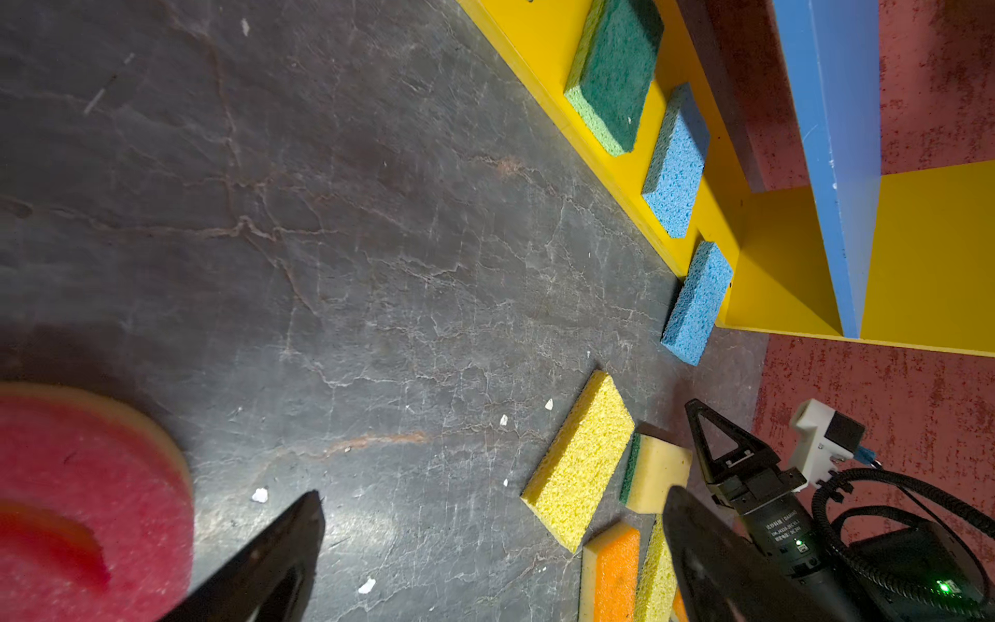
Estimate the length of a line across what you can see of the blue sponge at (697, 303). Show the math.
Actual size ≈ 12.9 cm
Edges: (677, 356), (719, 250)
Size in the image = √((719 − 677)² + (356 − 250)²) = 114 px
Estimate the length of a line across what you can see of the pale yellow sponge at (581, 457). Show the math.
Actual size ≈ 12.0 cm
Edges: (546, 528), (616, 389)
Size in the image = √((616 − 546)² + (528 − 389)²) = 156 px
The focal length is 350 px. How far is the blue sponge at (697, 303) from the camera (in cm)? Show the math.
Depth = focal length × actual size ÷ size in the image = 350 × 12.9 ÷ 114 = 39.6 cm
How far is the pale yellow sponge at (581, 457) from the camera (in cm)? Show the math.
Depth = focal length × actual size ÷ size in the image = 350 × 12.0 ÷ 156 = 26.9 cm
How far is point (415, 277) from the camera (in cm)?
19.5
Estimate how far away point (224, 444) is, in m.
0.14
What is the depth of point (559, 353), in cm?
28.1
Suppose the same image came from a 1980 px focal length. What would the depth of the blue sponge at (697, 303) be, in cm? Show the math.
Depth = focal length × actual size ÷ size in the image = 1980 × 12.9 ÷ 114 = 224.1 cm
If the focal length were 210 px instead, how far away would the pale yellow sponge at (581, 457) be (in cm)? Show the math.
Depth = focal length × actual size ÷ size in the image = 210 × 12.0 ÷ 156 = 16.2 cm
